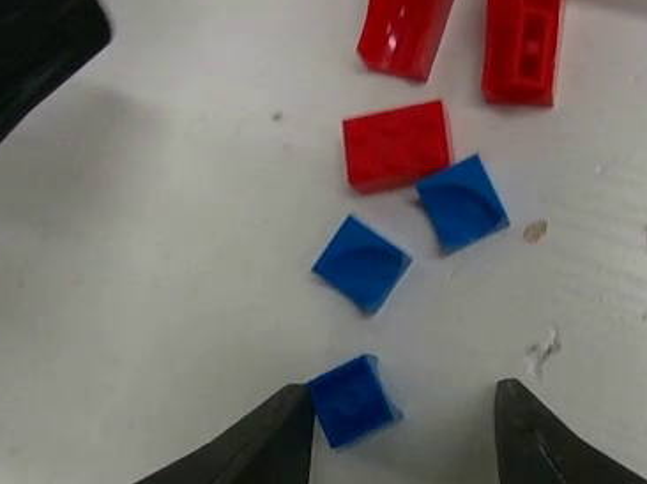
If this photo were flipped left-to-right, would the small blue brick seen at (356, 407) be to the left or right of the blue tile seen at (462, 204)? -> Right
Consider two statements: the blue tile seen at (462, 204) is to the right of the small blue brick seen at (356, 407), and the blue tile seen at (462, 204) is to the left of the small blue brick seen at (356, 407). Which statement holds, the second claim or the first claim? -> The first claim
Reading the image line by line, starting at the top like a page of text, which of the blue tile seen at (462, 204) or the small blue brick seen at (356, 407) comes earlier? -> The blue tile
